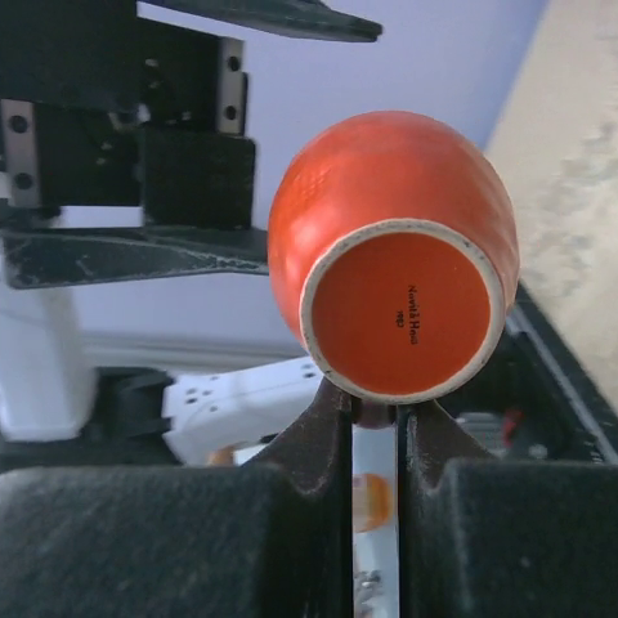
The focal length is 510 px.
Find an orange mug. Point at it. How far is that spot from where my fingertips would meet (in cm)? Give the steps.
Where the fingertips would meet: at (376, 369), depth ~ 15.0 cm
Orange mug: at (393, 241), depth ~ 8.8 cm
Ahead = object depth - fingertip depth = 8.8 - 15.0 = -6.2 cm
Right of the fingertips ~ 0.3 cm
Down from the fingertips ~ -2.9 cm
Straight-line distance = sqrt(ahead**2 + right**2 + down**2) = sqrt((-6.2)**2 + 0.3**2 + (-2.9)**2) = 6.9 cm
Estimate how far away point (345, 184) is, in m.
0.097
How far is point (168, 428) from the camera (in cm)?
41.8
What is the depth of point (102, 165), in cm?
20.5
